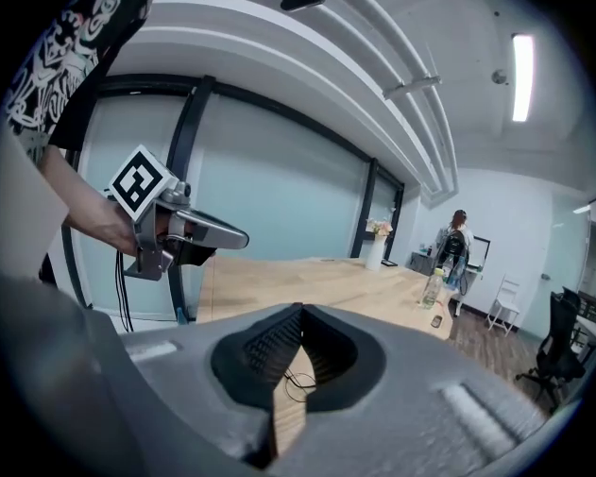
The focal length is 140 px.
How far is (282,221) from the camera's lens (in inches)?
45.54

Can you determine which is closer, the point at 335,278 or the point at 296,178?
the point at 335,278

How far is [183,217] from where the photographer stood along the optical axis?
5.51 inches

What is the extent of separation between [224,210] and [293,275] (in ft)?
2.216

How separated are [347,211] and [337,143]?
70.9 centimetres

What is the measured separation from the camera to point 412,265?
221.3 centimetres

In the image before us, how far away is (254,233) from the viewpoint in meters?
1.069

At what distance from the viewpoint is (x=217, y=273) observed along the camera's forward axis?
20.08 inches

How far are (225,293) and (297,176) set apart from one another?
3.322ft

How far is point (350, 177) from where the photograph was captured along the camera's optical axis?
1.410 meters

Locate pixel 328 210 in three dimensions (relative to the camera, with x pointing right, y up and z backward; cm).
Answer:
(29.7, 27.8, -136.3)

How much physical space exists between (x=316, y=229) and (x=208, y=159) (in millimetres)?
1062

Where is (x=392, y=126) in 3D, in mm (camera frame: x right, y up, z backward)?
(906, 1076, -991)

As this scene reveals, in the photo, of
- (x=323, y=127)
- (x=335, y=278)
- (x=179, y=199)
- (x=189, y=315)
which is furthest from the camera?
(x=323, y=127)

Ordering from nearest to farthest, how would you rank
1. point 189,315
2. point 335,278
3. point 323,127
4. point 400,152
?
point 335,278 → point 189,315 → point 323,127 → point 400,152

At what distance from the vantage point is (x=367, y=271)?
0.841 metres

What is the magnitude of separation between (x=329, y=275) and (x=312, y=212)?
2.348 ft

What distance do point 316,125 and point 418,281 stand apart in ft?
4.683

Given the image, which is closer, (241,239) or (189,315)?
(241,239)

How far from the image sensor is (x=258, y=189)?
3.271 feet

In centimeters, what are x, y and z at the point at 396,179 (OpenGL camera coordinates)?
(144.7, 85.7, -175.6)

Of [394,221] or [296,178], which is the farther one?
[394,221]

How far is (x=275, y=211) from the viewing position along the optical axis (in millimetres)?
1106
